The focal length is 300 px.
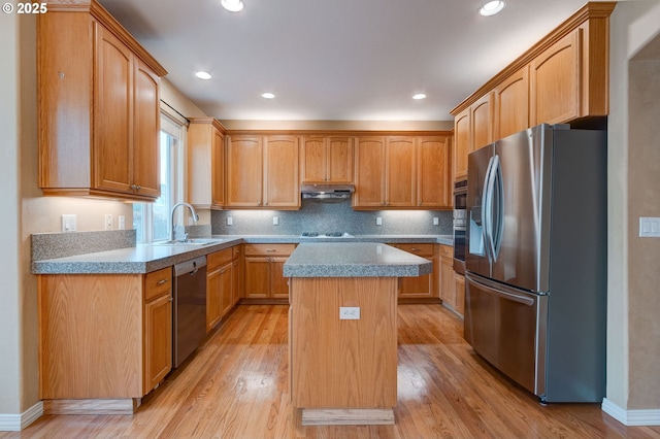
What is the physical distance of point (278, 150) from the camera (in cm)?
437

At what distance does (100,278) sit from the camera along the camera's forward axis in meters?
1.81

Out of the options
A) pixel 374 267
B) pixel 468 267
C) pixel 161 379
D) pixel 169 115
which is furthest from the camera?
pixel 169 115

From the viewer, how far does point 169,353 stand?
2182mm

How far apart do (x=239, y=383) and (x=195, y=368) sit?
487 mm

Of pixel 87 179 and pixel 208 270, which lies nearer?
pixel 87 179

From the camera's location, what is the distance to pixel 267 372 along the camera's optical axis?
2.34 m

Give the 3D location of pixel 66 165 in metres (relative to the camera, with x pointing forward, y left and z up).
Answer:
(1.80, 1.56, 0.32)

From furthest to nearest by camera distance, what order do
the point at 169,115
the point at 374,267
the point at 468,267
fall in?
the point at 169,115 → the point at 468,267 → the point at 374,267

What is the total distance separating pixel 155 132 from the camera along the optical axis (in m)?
2.48

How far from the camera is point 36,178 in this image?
1785 millimetres

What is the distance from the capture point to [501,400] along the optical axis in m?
2.01

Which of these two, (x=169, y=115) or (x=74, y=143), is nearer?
(x=74, y=143)

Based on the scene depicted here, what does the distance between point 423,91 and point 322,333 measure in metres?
3.00

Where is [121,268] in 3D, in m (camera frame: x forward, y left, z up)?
(1.80, 1.24, -0.29)

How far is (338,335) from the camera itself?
5.66ft

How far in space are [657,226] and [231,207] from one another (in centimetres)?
423

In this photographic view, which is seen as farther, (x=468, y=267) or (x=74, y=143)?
(x=468, y=267)

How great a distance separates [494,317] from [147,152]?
2.96m

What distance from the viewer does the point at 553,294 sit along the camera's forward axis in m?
1.92

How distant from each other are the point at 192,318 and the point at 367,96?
119 inches

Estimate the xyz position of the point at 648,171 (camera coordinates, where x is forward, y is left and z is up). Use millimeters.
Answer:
(1806, -1889, 285)

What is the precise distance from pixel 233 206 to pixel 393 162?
7.87ft
